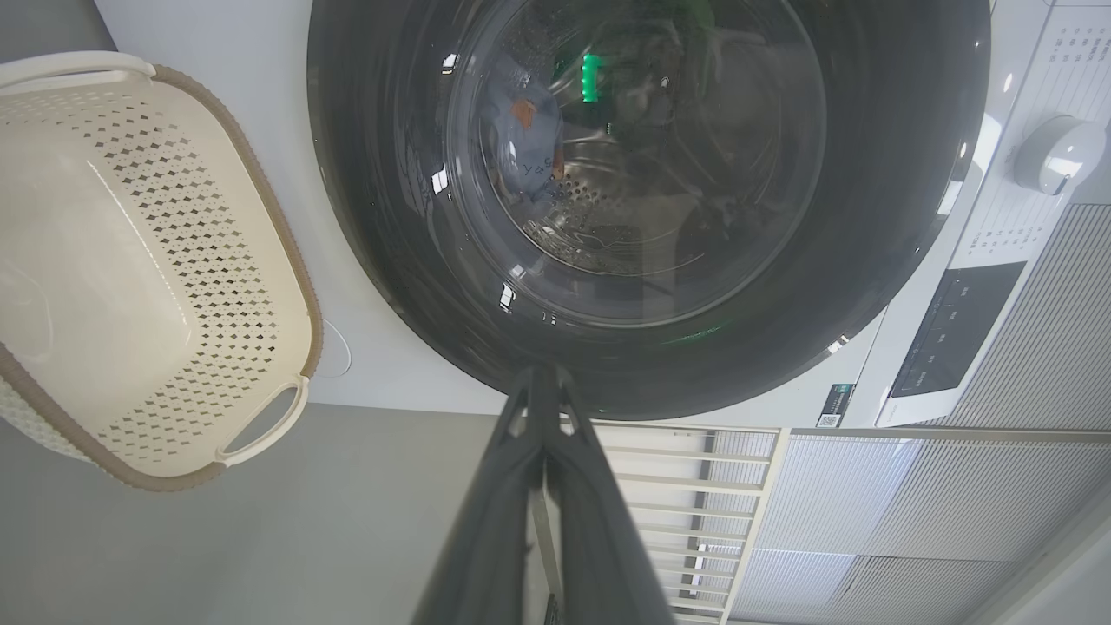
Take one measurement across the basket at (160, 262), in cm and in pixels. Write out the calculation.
Physical span ≈ 30.2 cm
Edges: (160, 66), (160, 490)
Span in pixels = 490 - 66 = 424 px
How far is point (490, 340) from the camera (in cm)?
39.2
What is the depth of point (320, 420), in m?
0.608
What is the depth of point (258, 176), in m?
0.364
